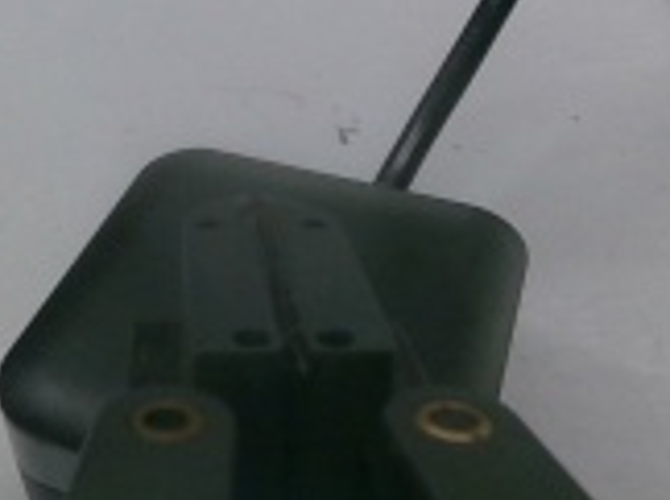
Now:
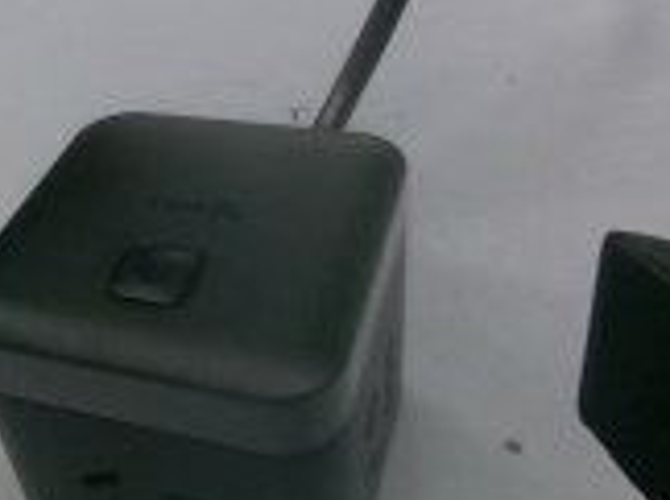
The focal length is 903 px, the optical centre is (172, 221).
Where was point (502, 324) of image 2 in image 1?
[575, 404]
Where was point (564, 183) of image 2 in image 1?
[637, 244]
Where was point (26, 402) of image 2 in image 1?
out of view
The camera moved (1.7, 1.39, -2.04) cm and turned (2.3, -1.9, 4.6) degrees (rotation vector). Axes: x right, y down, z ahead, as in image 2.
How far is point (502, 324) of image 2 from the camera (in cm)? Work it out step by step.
In image 1: (575, 404)
Lens distortion: small
With the camera's turn undone = (575, 404) rotated by (-2.3, 1.9, -4.6) degrees = (630, 410)
Shift in x = 630 - 502 = 128 px
Pixels from centre = 630 - 172 = 458 px
Depth = (focal length * move right - pixels from centre * move ahead) / shift = (903 * 1.7 - 458 * (-2.04)) / 128 = (1535.1 - (-934.32)) / 128 = 2469.42 / 128 = 19.3 cm
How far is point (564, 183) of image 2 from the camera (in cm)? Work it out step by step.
In image 1: (637, 244)
Lens distortion: small
With the camera's turn undone = (637, 244) rotated by (-2.3, 1.9, -4.6) degrees = (678, 242)
Shift in x = 678 - 564 = 114 px
Pixels from centre = 678 - 172 = 506 px
Depth = (focal length * move right - pixels from centre * move ahead) / shift = (903 * 1.7 - 506 * (-2.04)) / 114 = (1535.1 - (-1032.24)) / 114 = 2567.34 / 114 = 22.5 cm
